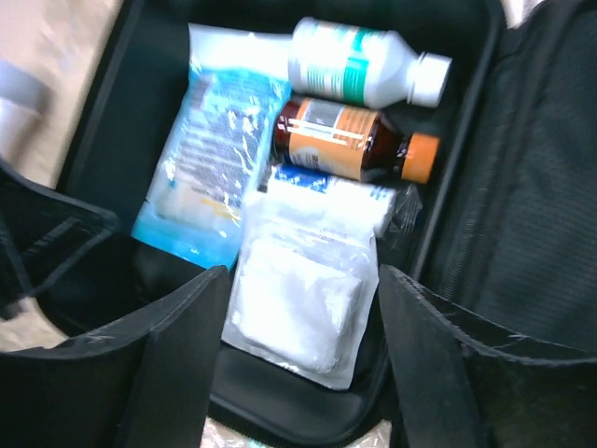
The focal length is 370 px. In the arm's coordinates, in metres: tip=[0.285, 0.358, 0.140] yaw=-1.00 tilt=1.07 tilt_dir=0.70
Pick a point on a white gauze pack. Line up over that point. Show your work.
White gauze pack: pixel (298, 327)
Going straight down, the gripper lands at: (336, 282)
Error right in the picture ≈ -0.024 m
Error up in the picture ≈ -0.028 m
Picture right, in the arm's axes = (cos(yaw), sin(yaw)) = (cos(-1.00), sin(-1.00)) = (0.540, -0.841)
Picture up, in the arm's axes = (-sin(yaw), cos(yaw)) = (0.841, 0.540)
Move = error right × picture right + error up × picture up = -0.024 × (0.540, -0.841) + (-0.028) × (0.841, 0.540) = (-0.037, 0.005) m
Goal = tip + move = (0.285, 0.358) + (-0.037, 0.005) = (0.248, 0.363) m
Distance to move = √((-0.037)² + 0.005²) = 0.037 m
Lined up before moving (within 0.02 m)? 0.037 ≥ 0.02, so no
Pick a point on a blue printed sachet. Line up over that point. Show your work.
Blue printed sachet: pixel (210, 154)
Going straight down, the gripper lands at: (336, 282)
Error right in the picture ≈ -0.092 m
Error up in the picture ≈ 0.094 m
Picture right, in the arm's axes = (cos(yaw), sin(yaw)) = (cos(-1.00), sin(-1.00)) = (0.540, -0.841)
Picture up, in the arm's axes = (-sin(yaw), cos(yaw)) = (0.841, 0.540)
Move = error right × picture right + error up × picture up = -0.092 × (0.540, -0.841) + 0.094 × (0.841, 0.540) = (0.029, 0.128) m
Goal = tip + move = (0.285, 0.358) + (0.029, 0.128) = (0.314, 0.486) m
Distance to move = √(0.029² + 0.128²) = 0.131 m
Lined up before moving (within 0.02 m)? 0.131 ≥ 0.02, so no
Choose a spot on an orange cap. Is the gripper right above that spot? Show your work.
Orange cap: pixel (421, 158)
Going straight down, the gripper lands at: (336, 282)
Error right in the picture ≈ 0.055 m
Error up in the picture ≈ 0.073 m
Picture right, in the arm's axes = (cos(yaw), sin(yaw)) = (cos(-1.00), sin(-1.00)) = (0.540, -0.841)
Picture up, in the arm's axes = (-sin(yaw), cos(yaw)) = (0.841, 0.540)
Move = error right × picture right + error up × picture up = 0.055 × (0.540, -0.841) + 0.073 × (0.841, 0.540) = (0.091, -0.007) m
Goal = tip + move = (0.285, 0.358) + (0.091, -0.007) = (0.376, 0.351) m
Distance to move = √(0.091² + (-0.007)²) = 0.091 m
Lined up (within 0.02 m)? 0.091 ≥ 0.02, so no
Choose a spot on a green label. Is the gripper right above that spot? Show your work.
Green label: pixel (359, 73)
Going straight down, the gripper lands at: (336, 282)
Error right in the picture ≈ 0.021 m
Error up in the picture ≈ 0.127 m
Picture right, in the arm's axes = (cos(yaw), sin(yaw)) = (cos(-1.00), sin(-1.00)) = (0.540, -0.841)
Picture up, in the arm's axes = (-sin(yaw), cos(yaw)) = (0.841, 0.540)
Move = error right × picture right + error up × picture up = 0.021 × (0.540, -0.841) + 0.127 × (0.841, 0.540) = (0.118, 0.051) m
Goal = tip + move = (0.285, 0.358) + (0.118, 0.051) = (0.403, 0.409) m
Distance to move = √(0.118² + 0.051²) = 0.129 m
Lined up (within 0.02 m)? 0.129 ≥ 0.02, so no
